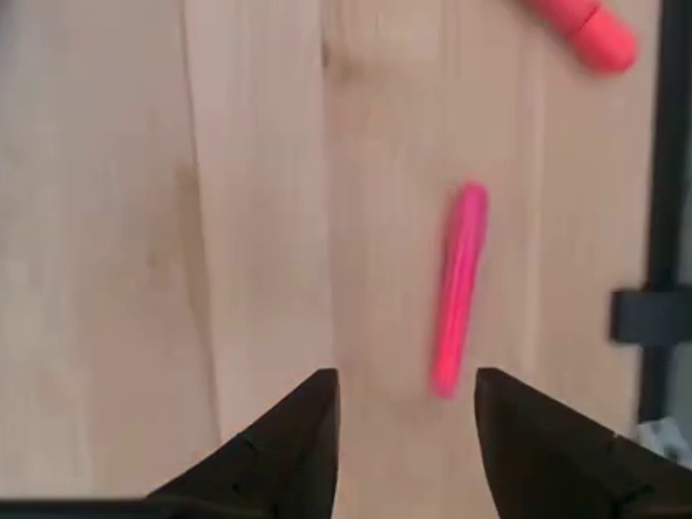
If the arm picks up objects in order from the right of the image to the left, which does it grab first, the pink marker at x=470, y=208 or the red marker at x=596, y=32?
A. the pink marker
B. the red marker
B
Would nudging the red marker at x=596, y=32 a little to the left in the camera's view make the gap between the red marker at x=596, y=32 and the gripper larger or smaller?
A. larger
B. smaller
B
